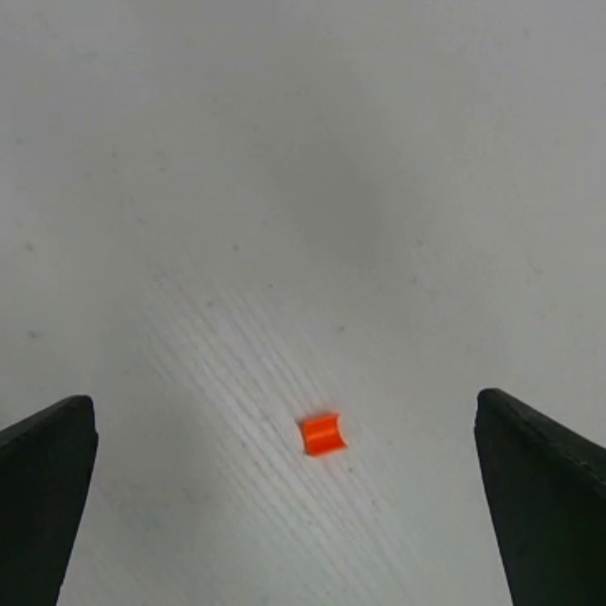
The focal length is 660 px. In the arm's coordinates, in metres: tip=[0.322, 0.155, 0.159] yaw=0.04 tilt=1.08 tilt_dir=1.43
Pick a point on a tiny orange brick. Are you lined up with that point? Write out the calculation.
Tiny orange brick: pixel (322, 433)
Where the gripper would land, going straight down: (194, 424)
Offset right in the image ≈ 0.055 m
Offset up in the image ≈ -0.004 m
Image right, in the arm's axes = (cos(yaw), sin(yaw)) = (cos(0.04), sin(0.04)) = (0.999, 0.040)
Image up, in the arm's axes = (-sin(yaw), cos(yaw)) = (-0.040, 0.999)
Move = offset right × image right + offset up × image up = 0.055 × (0.999, 0.040) + (-0.004) × (-0.040, 0.999) = (0.055, -0.002) m
Target = tip + move = (0.322, 0.155) + (0.055, -0.002) = (0.377, 0.153) m
Distance to move = √(0.055² + (-0.002)²) = 0.055 m
Lined up (within 0.02 m)? 0.055 ≥ 0.02, so no
